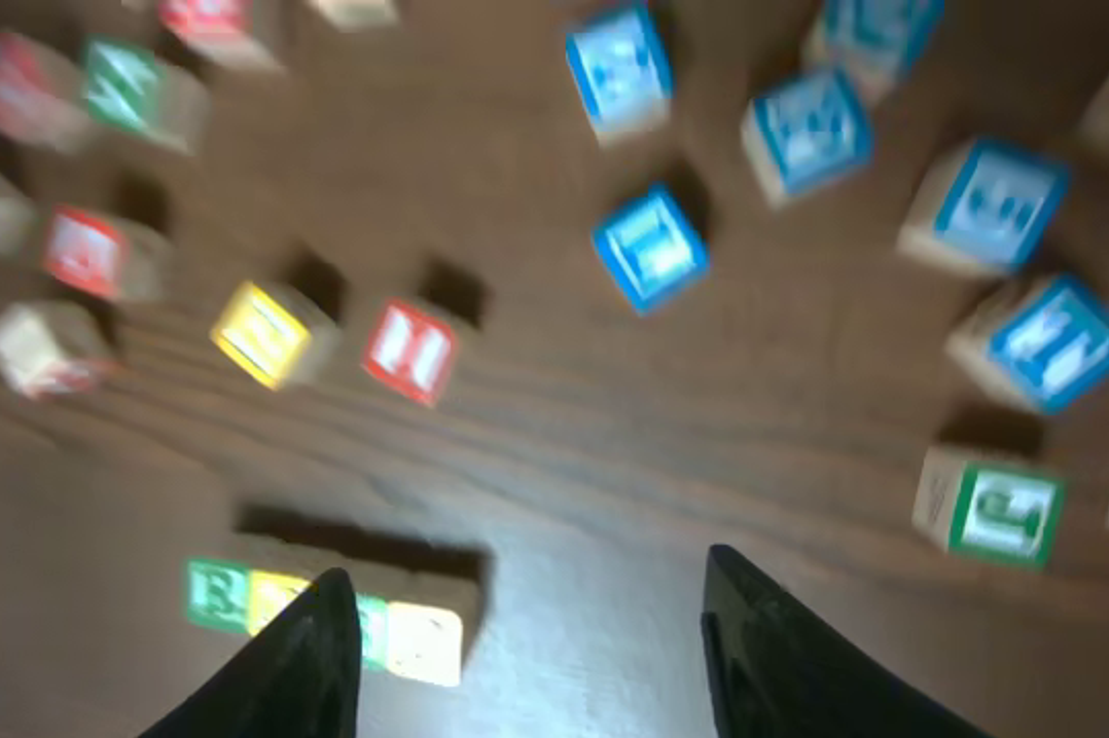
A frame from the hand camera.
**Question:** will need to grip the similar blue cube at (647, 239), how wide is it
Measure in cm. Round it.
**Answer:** 3 cm

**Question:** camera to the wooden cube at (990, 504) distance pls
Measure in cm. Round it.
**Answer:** 22 cm

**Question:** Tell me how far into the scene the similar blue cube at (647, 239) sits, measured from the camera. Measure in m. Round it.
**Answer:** 0.23 m

